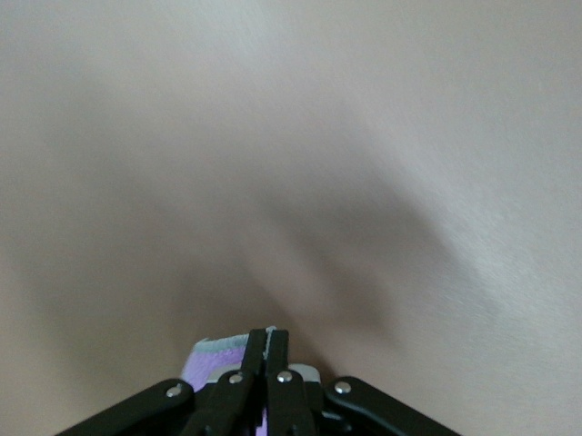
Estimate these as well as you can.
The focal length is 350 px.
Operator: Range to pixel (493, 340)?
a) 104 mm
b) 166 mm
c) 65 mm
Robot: b
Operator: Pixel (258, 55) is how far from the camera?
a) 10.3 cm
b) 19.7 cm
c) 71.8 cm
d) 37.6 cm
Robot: b
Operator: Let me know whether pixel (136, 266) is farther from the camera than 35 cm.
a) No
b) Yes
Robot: a
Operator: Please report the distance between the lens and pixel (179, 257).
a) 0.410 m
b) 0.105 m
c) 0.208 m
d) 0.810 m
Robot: c
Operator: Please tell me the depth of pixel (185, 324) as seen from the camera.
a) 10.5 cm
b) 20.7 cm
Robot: b
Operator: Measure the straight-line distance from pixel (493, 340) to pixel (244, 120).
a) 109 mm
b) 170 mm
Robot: b
